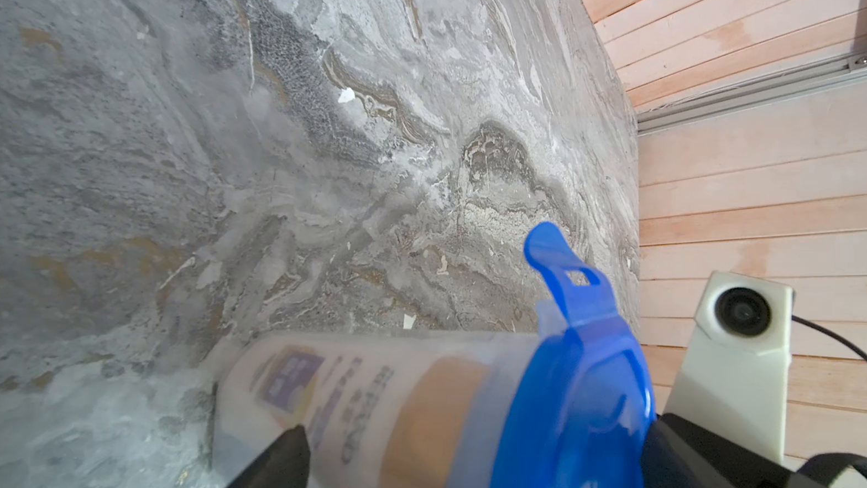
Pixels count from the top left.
<question>Which way is the blue lid from the fingertips, left or right, and how far? Give it in metres.</question>
<answer>Right 0.020 meters.</answer>
